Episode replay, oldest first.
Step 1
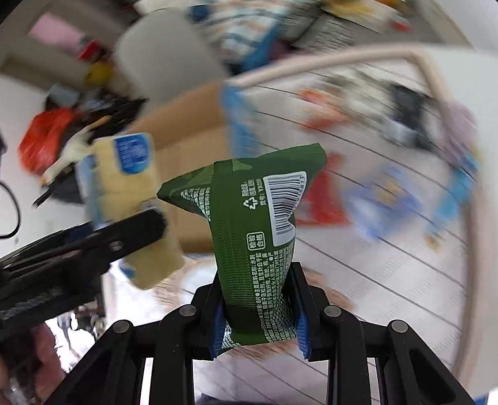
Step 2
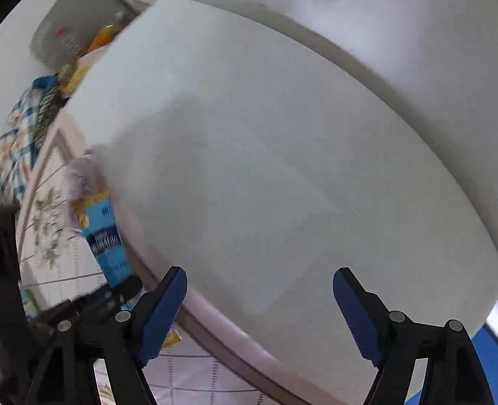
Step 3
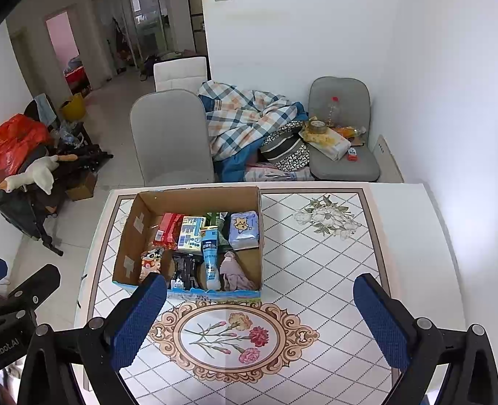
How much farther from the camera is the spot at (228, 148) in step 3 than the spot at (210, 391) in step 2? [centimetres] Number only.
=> 89.8
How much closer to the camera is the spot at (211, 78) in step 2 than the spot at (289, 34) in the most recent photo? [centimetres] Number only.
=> 69.8
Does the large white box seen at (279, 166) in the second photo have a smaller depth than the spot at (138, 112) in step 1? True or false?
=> true
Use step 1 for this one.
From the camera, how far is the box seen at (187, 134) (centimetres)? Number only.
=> 43.6
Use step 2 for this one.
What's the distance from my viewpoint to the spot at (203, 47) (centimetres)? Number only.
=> 22.5
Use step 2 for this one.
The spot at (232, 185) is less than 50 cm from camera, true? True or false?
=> true
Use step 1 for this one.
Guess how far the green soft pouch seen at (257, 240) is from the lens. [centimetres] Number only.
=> 8.3
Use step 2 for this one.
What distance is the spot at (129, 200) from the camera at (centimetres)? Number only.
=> 22.9
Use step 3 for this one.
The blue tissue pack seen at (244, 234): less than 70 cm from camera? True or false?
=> true
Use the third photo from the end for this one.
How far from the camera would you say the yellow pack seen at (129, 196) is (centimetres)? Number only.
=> 14.2
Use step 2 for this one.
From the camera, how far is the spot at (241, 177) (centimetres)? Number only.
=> 20.7
